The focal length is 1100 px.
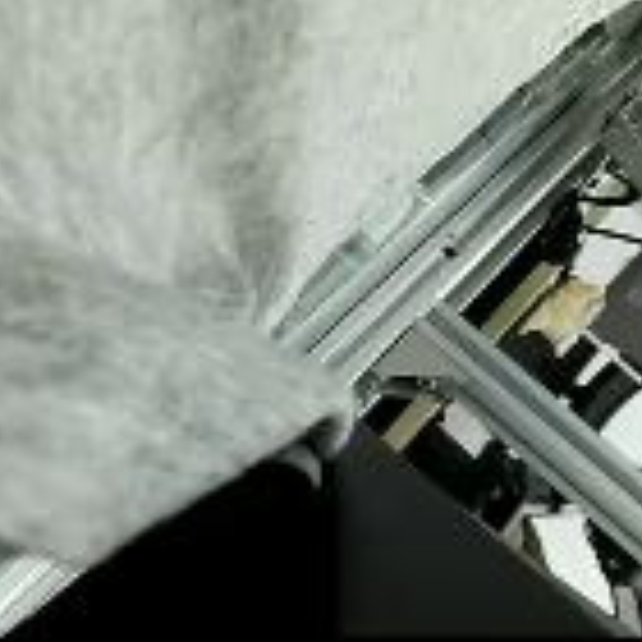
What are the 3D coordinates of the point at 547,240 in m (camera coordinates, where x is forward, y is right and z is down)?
(0.750, 0.155, -0.055)

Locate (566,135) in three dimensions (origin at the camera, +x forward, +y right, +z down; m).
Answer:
(0.518, 0.116, -0.088)

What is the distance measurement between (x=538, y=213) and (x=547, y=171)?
0.163m

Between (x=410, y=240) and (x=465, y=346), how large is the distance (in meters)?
0.049

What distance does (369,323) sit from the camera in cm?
42.8

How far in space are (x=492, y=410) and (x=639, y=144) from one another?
6.74 inches

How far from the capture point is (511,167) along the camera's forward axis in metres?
0.491

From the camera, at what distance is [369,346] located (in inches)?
16.77

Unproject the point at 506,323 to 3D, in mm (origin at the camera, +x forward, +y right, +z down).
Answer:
(862, 145, 2)

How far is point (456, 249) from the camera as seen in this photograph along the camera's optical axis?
0.466 metres

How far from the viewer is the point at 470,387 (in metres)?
0.442

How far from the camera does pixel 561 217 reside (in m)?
0.719

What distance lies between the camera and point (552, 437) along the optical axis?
43.4 centimetres

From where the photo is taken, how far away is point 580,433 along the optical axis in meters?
0.433

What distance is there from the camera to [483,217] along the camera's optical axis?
47.8 cm

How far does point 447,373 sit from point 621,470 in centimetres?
7.6
